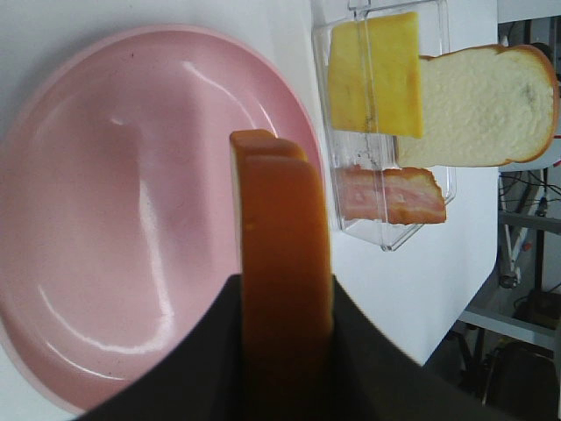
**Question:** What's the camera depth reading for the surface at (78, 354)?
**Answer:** The distance between the lens and the surface at (78, 354) is 0.216m.

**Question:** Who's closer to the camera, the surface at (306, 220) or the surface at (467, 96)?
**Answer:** Of the surface at (467, 96) and the surface at (306, 220), the one nearer the lens is the surface at (306, 220).

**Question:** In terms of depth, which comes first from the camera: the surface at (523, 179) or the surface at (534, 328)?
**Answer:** Of the surface at (523, 179) and the surface at (534, 328), nearest the camera position is the surface at (534, 328).

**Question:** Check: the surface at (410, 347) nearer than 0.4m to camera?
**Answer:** no

